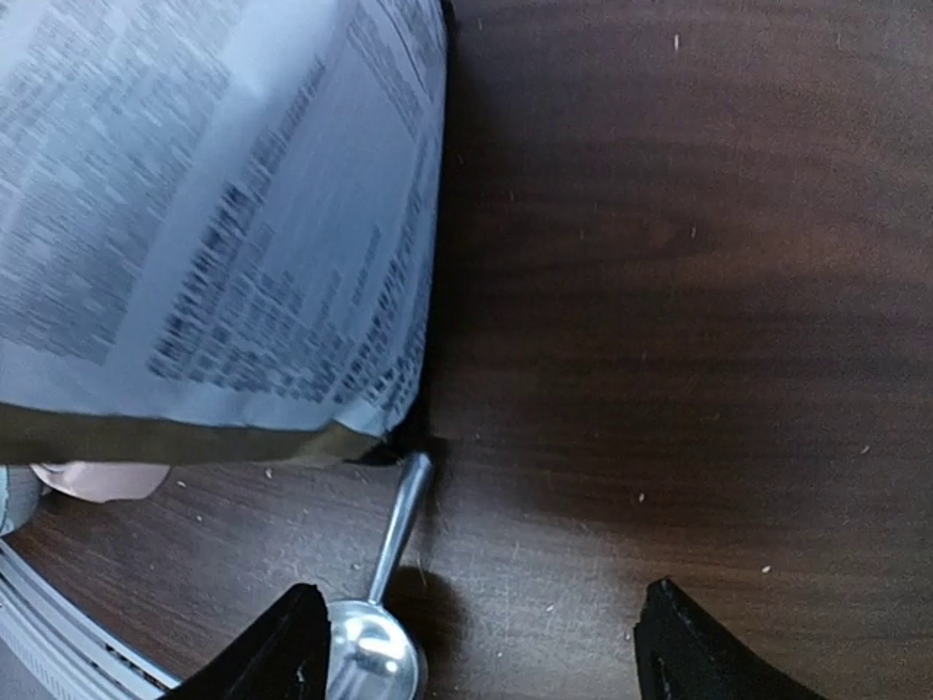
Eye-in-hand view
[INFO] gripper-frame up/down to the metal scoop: 11.1 centimetres down
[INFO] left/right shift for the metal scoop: 4.4 centimetres to the left
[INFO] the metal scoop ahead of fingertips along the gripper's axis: 4.8 centimetres
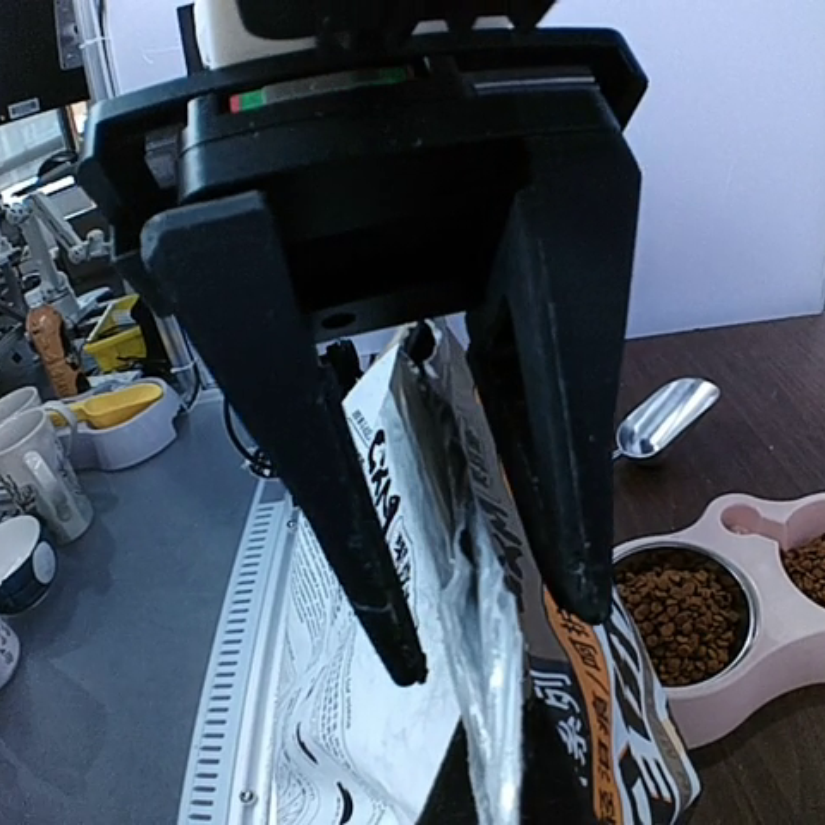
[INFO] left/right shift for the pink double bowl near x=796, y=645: 18.9 centimetres to the right
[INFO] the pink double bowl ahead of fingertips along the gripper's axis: 17.0 centimetres
